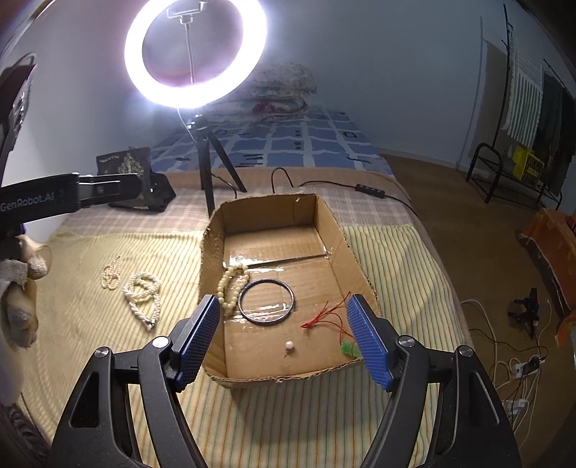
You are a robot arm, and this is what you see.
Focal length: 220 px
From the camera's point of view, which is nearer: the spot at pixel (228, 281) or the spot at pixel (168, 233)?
The spot at pixel (228, 281)

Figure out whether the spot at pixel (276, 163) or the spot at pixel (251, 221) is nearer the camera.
The spot at pixel (251, 221)

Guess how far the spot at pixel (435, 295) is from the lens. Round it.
26 cm

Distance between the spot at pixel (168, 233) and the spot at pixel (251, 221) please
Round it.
16 cm

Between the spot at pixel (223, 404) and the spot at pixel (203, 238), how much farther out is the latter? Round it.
10 cm

